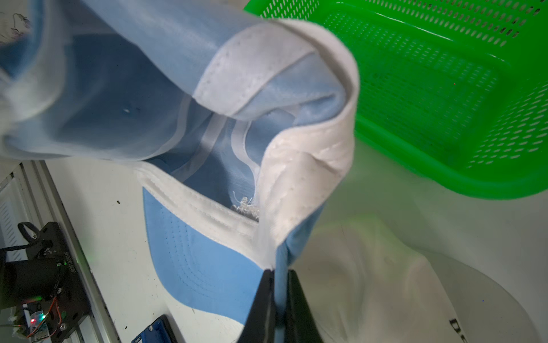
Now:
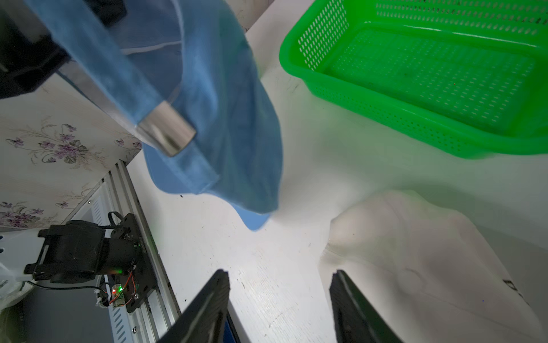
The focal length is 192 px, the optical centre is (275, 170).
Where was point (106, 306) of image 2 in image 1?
[26, 337]
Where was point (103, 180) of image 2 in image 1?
[12, 175]
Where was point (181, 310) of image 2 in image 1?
[122, 339]
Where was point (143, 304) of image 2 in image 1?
[74, 333]
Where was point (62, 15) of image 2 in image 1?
moved
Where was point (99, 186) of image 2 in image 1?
[7, 183]
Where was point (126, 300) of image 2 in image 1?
[50, 331]
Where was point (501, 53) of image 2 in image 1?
[469, 62]
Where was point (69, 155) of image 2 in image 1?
out of view
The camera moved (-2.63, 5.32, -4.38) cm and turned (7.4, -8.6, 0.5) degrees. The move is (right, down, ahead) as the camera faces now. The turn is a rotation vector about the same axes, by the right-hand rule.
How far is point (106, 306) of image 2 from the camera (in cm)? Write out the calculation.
In image 1: (26, 337)
Lens distortion: small, but non-square pixels can throw off triangulation
Depth ≈ 40.3 cm
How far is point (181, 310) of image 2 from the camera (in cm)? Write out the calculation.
In image 1: (122, 339)
Lens distortion: small, but non-square pixels can throw off triangulation
Depth ≈ 33.7 cm
